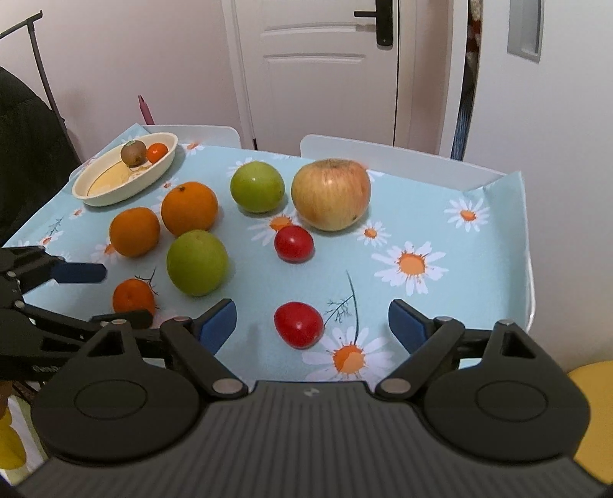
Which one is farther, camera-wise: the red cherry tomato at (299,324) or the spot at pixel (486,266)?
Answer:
The spot at pixel (486,266).
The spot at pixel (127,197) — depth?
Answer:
About 34.3 cm.
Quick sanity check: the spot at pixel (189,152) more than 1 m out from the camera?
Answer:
Nope.
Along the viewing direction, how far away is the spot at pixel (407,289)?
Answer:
About 22.1 cm.
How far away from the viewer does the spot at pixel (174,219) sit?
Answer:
About 26.1 cm.
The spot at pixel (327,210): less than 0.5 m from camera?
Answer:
Yep.
